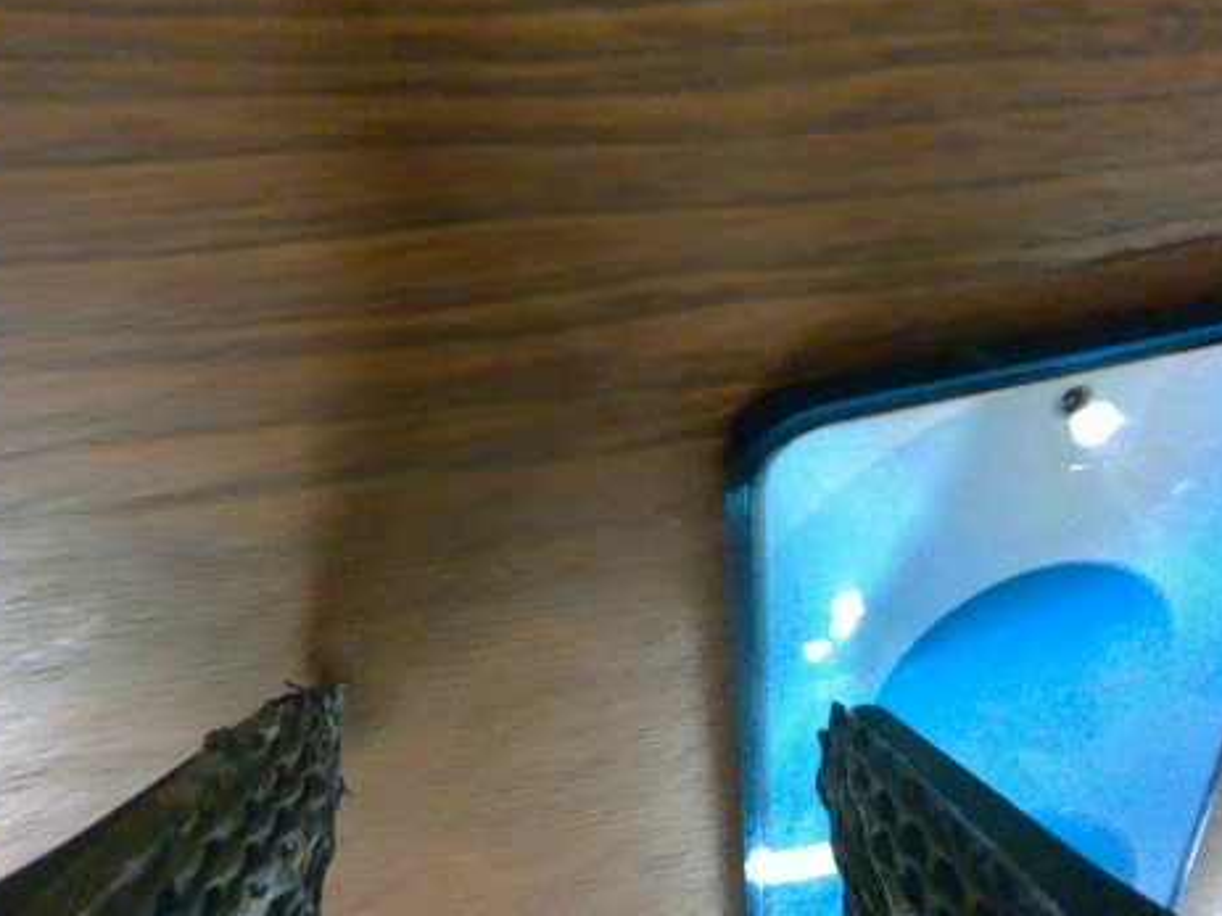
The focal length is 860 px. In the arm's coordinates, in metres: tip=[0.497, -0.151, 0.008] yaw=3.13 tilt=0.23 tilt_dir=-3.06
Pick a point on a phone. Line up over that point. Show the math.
Phone: pixel (1022, 516)
Spot straight below the gripper: (564, 661)
Gap right in the picture ~ 0.049 m
Gap up in the picture ~ 0.024 m
Picture right, in the arm's axes = (cos(yaw), sin(yaw)) = (cos(3.13), sin(3.13)) = (-1.000, 0.012)
Picture up, in the arm's axes = (-sin(yaw), cos(yaw)) = (-0.012, -1.000)
Move = gap right * picture right + gap up * picture up = 0.049 * (-1.000, 0.012) + 0.024 * (-0.012, -1.000) = (-0.049, -0.023) m
Goal = tip + move = (0.497, -0.151) + (-0.049, -0.023) = (0.448, -0.174) m
Distance to move = sqrt((-0.049)**2 + (-0.023)**2) = 0.054 m
Lined up already (within 0.02 m)? 0.054 >= 0.02, so no
